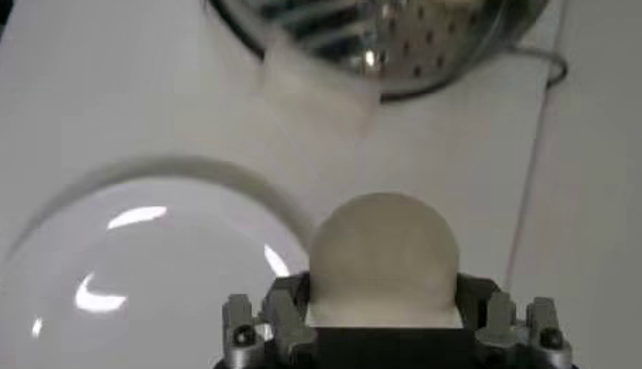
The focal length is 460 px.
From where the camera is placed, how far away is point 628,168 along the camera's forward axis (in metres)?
0.60

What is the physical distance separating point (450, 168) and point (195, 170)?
11.53 inches

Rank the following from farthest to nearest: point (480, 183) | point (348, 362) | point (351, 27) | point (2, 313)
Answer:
1. point (480, 183)
2. point (2, 313)
3. point (351, 27)
4. point (348, 362)

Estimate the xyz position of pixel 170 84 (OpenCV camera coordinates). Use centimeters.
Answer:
(-15.6, -10.5, 49.5)

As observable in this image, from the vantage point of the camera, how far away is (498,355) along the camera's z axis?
0.465 feet

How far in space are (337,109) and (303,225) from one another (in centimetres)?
21.4

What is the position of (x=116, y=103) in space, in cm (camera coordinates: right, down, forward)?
(-20.6, -8.2, 48.4)

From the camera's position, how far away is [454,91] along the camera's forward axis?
557 millimetres

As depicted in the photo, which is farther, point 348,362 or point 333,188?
point 333,188

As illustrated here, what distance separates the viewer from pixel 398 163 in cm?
53.9

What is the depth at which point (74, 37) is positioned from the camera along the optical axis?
0.48 metres

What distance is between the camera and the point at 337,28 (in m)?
0.38

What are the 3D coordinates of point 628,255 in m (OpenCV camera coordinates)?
(0.417, 0.096, 0.594)

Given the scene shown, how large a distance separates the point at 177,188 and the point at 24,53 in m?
0.20

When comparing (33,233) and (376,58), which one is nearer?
(376,58)

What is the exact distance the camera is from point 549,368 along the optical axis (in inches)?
5.43

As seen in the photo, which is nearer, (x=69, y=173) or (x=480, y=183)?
(x=69, y=173)

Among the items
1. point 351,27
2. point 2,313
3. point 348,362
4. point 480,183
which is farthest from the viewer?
point 480,183

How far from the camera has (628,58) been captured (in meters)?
0.60

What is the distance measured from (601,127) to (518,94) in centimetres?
13.2

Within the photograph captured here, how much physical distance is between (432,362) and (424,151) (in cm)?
42.3

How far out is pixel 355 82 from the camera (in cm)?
32.4

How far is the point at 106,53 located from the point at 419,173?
1.180 feet
